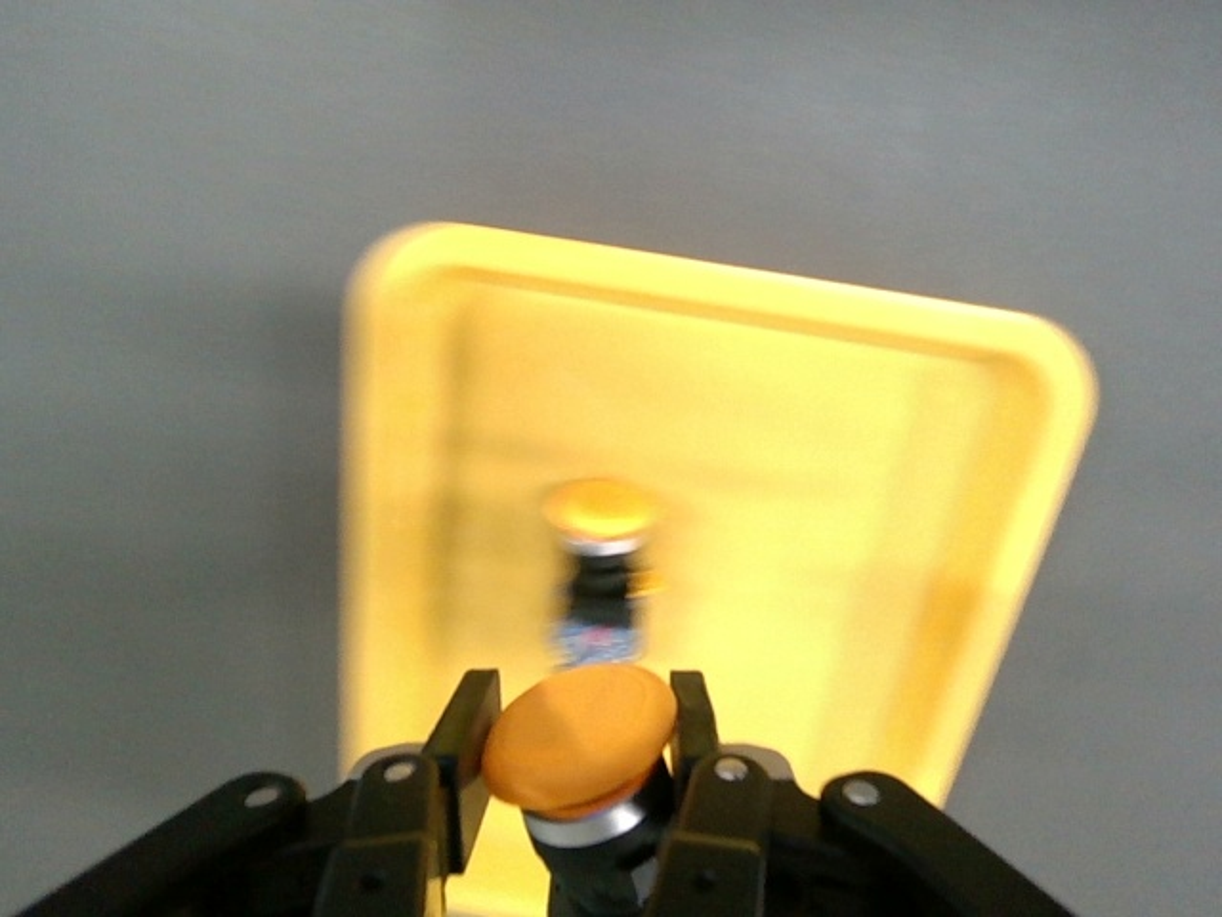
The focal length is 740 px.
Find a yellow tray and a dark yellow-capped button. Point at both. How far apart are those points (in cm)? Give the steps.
Yellow tray: at (854, 453), depth: about 30.2 cm
Dark yellow-capped button: at (575, 746), depth: about 13.3 cm
Gap across the image: about 11.8 cm
Depth gap = 30.2 - 13.3 = 16.9 cm
Distance = sqrt(gap across the image^2 + depth gap^2) = sqrt(11.8^2 + 16.9^2) = 20.6 cm
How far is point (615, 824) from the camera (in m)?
0.128
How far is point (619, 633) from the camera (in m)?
0.295
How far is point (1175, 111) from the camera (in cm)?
25.4
